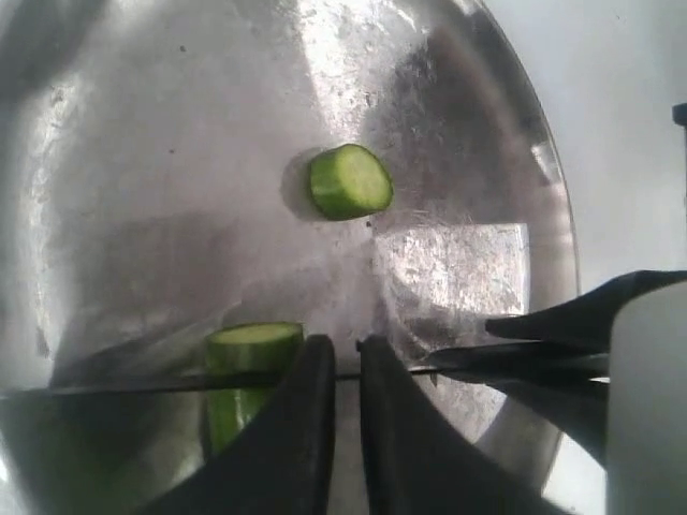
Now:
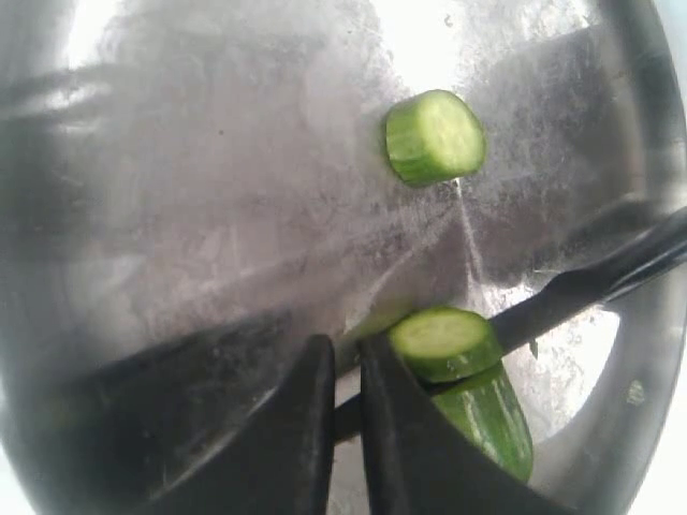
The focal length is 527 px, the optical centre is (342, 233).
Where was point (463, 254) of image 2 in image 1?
[381, 309]
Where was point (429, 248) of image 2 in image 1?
[352, 304]
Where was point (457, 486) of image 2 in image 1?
on the gripper
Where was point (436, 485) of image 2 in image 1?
on the gripper
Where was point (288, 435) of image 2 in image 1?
on the gripper
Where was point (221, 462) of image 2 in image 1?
on the gripper
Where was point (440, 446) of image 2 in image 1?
on the gripper
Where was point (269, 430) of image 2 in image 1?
on the gripper
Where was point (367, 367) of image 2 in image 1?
on the gripper
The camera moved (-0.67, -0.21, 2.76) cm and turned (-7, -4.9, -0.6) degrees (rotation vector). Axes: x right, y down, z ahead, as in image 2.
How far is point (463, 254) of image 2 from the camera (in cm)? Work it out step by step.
Same point in image 1: (381, 309)
Lens distortion: small
With the camera's turn undone = (381, 309) rotated by (7, 4.9, 0.6) degrees = (426, 245)
Disparity in x = 426 - 463 = -37 px
Pixels from centre = 426 - 342 = 84 px
Depth = (focal length * move right - pixels from centre * move ahead) / disparity = (527 * (-0.67) - 84 * 2.76) / (-37) = (-353.09 - 231.84) / (-37) = -584.93 / (-37) = 15.8 cm
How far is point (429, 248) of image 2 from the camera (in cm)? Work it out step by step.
Same point in image 1: (352, 304)
Lens distortion: small
With the camera's turn undone = (352, 304) rotated by (7, 4.9, 0.6) degrees = (397, 240)
Disparity in x = 397 - 429 = -32 px
Pixels from centre = 397 - 342 = 55 px
Depth = (focal length * move right - pixels from centre * move ahead) / disparity = (527 * (-0.67) - 55 * 2.76) / (-32) = (-353.09 - 151.8) / (-32) = -504.89 / (-32) = 15.8 cm
